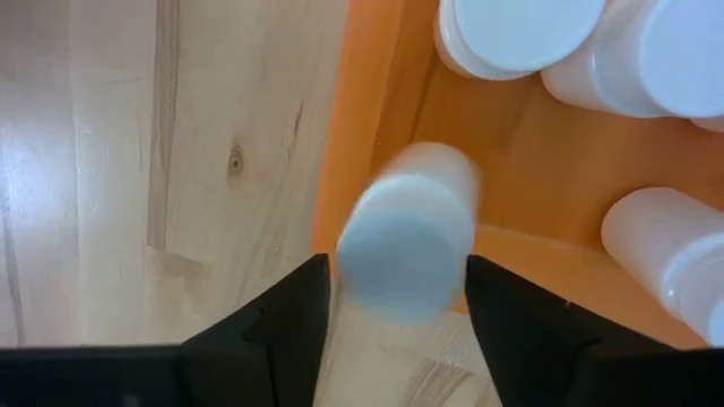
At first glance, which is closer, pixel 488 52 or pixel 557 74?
pixel 488 52

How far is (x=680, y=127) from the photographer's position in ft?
0.522

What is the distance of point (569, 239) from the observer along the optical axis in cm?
18.2

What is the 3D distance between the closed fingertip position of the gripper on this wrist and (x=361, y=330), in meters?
0.139

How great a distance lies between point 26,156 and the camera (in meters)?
0.223

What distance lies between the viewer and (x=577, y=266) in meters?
0.183

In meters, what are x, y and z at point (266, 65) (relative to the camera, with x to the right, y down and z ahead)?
(-0.051, -0.073, 0.188)

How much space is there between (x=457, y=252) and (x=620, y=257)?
0.104m

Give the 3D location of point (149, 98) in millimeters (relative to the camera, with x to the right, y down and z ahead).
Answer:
(-120, -60, 202)

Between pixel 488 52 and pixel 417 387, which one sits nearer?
pixel 488 52

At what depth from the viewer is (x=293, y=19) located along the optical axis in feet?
0.588

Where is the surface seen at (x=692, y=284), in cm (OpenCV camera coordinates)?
(10.8, 2.5, 12.0)

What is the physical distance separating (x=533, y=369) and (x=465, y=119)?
4.87 inches

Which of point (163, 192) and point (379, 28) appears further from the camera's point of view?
point (163, 192)

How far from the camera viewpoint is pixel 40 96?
0.210m

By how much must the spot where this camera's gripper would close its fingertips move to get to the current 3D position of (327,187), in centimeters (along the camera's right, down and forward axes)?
(-2.9, -2.9, 7.4)

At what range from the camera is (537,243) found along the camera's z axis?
18.6 cm

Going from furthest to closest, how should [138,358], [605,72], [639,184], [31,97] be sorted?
[31,97] → [639,184] → [605,72] → [138,358]

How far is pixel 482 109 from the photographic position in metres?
0.168

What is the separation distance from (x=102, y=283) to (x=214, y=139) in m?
0.139

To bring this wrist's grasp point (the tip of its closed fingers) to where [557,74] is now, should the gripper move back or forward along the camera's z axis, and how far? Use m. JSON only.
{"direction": "forward", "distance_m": 0.028}

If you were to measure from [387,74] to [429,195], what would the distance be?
0.293 feet

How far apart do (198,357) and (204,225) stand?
0.202 metres

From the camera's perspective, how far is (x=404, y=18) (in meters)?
0.159

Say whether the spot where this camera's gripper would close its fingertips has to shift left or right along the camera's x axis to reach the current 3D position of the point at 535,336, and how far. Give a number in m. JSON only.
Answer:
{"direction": "right", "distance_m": 0.022}

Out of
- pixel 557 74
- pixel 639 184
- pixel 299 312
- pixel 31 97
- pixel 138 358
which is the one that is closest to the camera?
pixel 138 358
